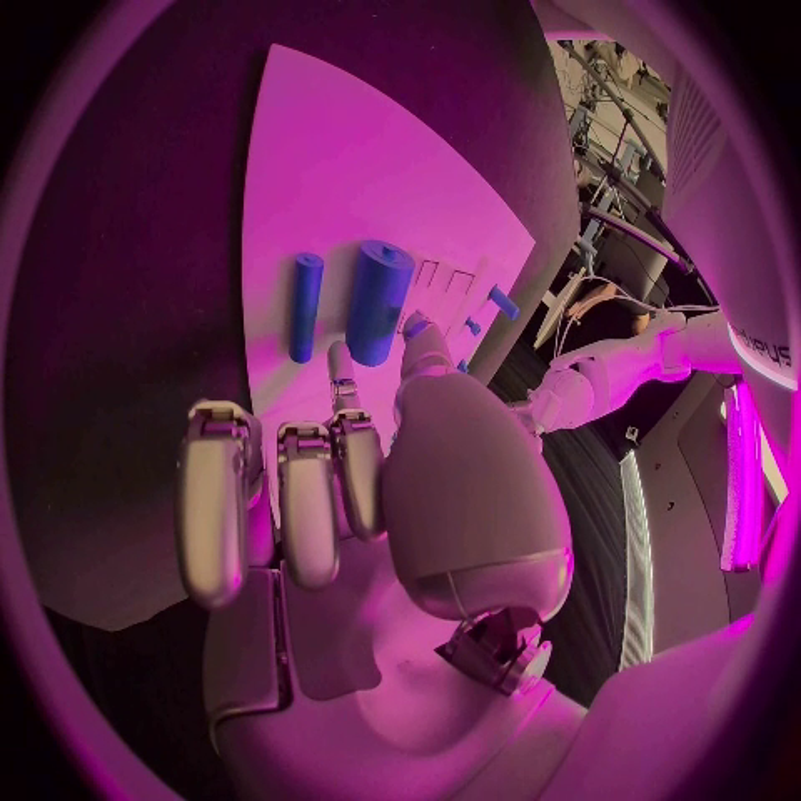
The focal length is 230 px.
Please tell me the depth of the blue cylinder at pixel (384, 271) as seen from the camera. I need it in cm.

The depth of the blue cylinder at pixel (384, 271) is 10.8 cm.

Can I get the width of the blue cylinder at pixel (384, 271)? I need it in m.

The blue cylinder at pixel (384, 271) has a width of 0.029 m.

